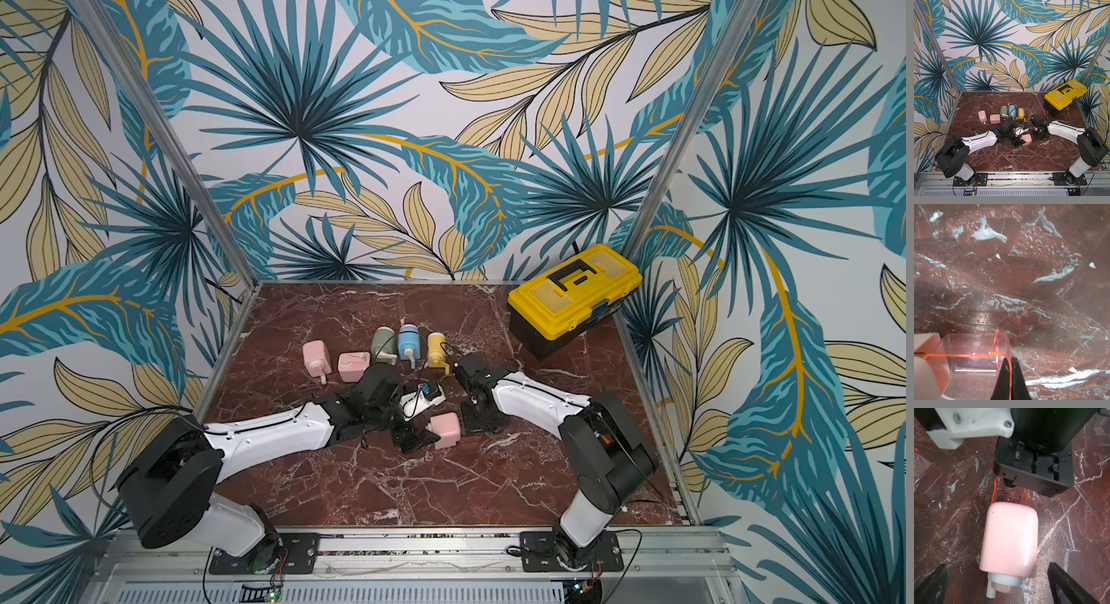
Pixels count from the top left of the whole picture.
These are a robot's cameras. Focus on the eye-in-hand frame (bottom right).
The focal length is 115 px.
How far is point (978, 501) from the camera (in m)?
0.201
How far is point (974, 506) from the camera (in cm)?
19.7
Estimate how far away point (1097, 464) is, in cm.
24.7
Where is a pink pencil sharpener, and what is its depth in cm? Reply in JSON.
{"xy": [1009, 539], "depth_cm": 10.8}
